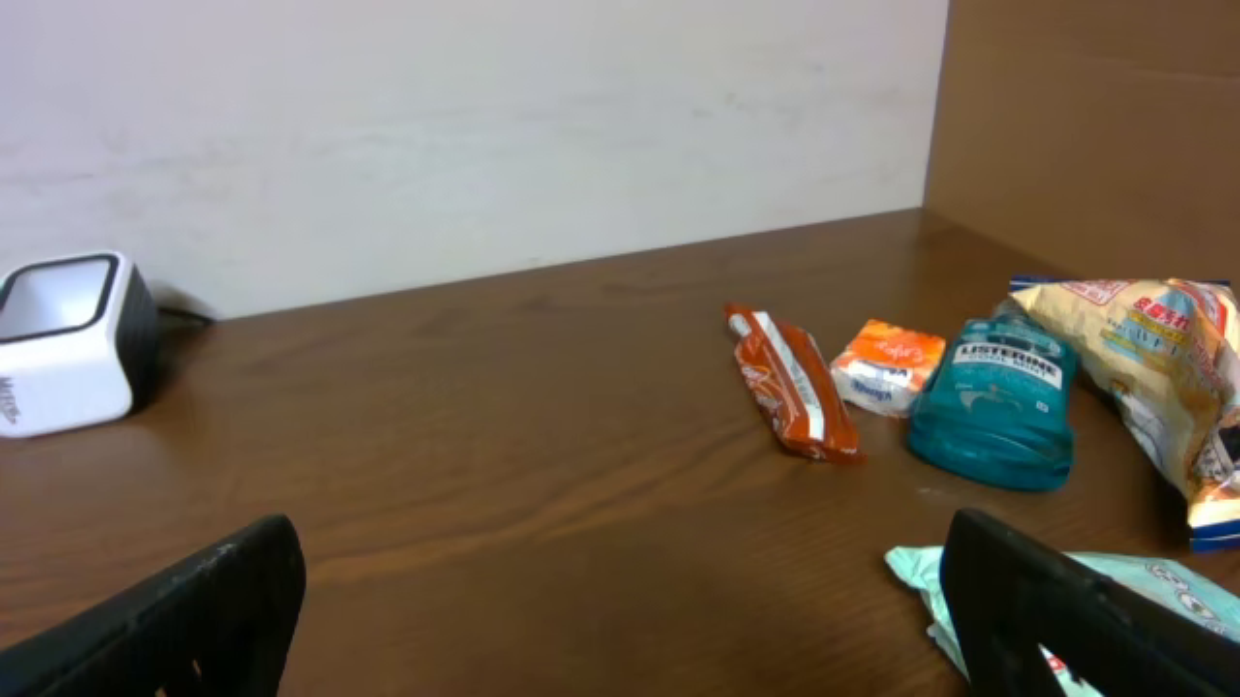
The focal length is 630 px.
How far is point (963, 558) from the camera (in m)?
0.089
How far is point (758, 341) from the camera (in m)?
0.453
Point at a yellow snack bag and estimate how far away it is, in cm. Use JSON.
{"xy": [1147, 361], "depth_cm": 35.6}
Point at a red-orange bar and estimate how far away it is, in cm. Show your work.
Location: (791, 382)
Edges: (757, 402), (826, 367)
Size in the image = √((826 − 757)² + (402 − 367)²) = 77 px
Physical size ≈ 5.0 cm
Distance = focal length × physical size / size in the image = 630 × 5.0 / 77 = 40.9 cm
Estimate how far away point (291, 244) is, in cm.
55.6
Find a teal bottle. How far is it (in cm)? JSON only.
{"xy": [994, 403], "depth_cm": 34.0}
